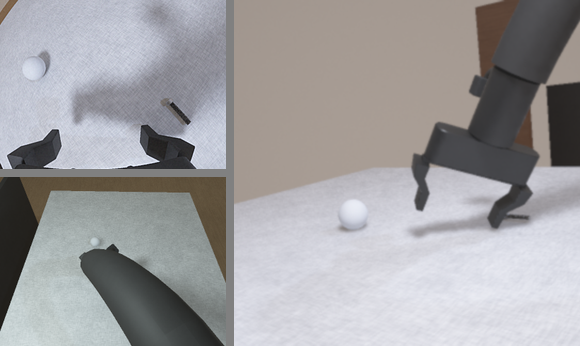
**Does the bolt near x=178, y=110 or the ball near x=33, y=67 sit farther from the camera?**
the ball

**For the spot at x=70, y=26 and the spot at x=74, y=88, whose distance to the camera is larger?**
the spot at x=70, y=26

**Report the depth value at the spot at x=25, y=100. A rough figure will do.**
20 cm

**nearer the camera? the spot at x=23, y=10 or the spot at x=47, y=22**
the spot at x=47, y=22

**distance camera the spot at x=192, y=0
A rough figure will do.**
15 cm

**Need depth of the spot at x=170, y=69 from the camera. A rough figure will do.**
15 cm

